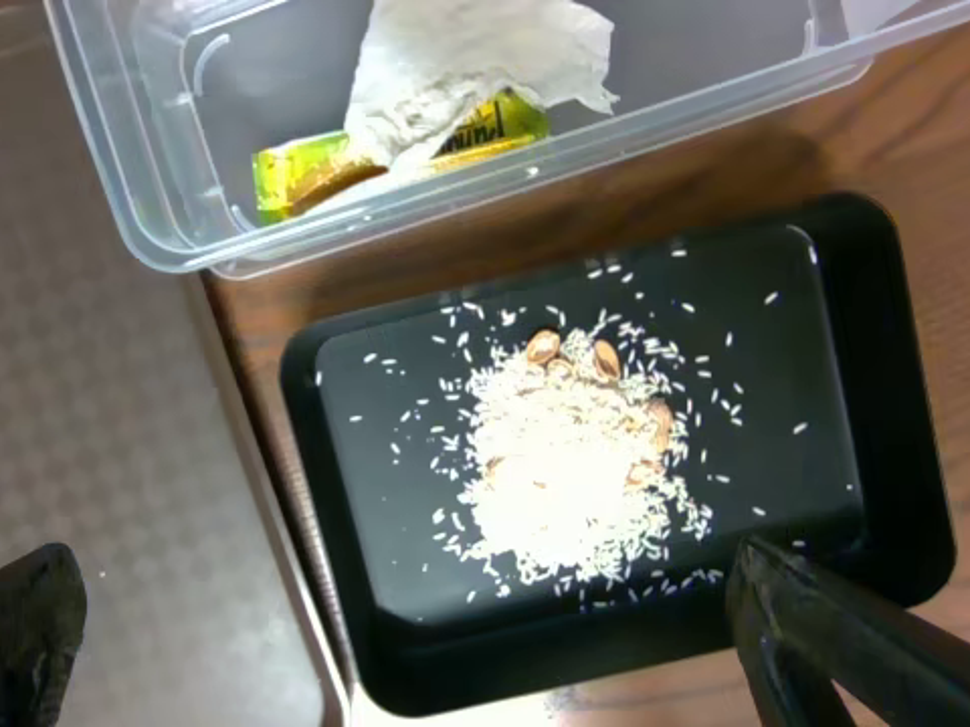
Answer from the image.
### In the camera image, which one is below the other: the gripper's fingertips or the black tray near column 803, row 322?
In the camera image, the gripper's fingertips are below the black tray near column 803, row 322.

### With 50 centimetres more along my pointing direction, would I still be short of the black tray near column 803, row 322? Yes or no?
No

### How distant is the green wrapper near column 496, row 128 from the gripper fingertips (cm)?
Around 24.9 centimetres to the green wrapper near column 496, row 128.

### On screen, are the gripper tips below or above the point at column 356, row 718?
The gripper tips appear above the point at column 356, row 718 in the picture.

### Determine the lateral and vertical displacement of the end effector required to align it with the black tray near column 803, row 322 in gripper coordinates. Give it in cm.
The gripper should go 19.9 centimetres right and 4.4 centimetres down.

